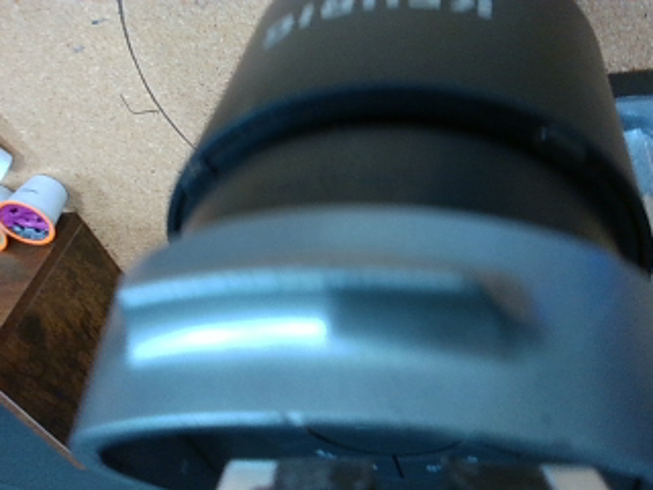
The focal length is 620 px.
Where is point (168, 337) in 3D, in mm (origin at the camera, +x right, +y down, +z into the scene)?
(-24, 13, 89)

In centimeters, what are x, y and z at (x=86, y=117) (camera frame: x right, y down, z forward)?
(-19.7, -9.9, 49.4)

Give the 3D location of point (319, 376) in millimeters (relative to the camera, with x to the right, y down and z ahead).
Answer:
(-2, 17, 78)

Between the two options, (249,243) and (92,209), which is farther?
(92,209)

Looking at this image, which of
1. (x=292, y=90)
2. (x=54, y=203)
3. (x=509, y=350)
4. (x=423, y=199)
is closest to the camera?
(x=509, y=350)

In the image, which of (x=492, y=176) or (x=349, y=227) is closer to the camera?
(x=349, y=227)

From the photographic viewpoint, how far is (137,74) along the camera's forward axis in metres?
0.457

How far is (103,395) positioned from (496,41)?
0.104 meters

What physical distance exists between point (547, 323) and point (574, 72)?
0.079m

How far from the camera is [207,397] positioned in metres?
0.083

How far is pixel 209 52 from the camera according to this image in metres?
0.434

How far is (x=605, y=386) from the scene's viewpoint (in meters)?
0.084

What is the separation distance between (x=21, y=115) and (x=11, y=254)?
12.9 centimetres

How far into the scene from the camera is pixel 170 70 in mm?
450

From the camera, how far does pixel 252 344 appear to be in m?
0.082

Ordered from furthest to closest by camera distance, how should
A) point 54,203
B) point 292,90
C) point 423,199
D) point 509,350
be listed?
point 54,203
point 292,90
point 423,199
point 509,350

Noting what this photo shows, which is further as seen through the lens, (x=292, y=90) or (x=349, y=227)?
(x=292, y=90)

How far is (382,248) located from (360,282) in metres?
0.011

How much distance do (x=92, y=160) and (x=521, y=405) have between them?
0.512 meters

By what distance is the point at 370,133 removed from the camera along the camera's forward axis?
11.9 cm

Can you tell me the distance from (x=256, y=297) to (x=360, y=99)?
56 millimetres

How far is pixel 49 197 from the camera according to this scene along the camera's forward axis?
535 millimetres

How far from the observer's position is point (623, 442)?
81 mm
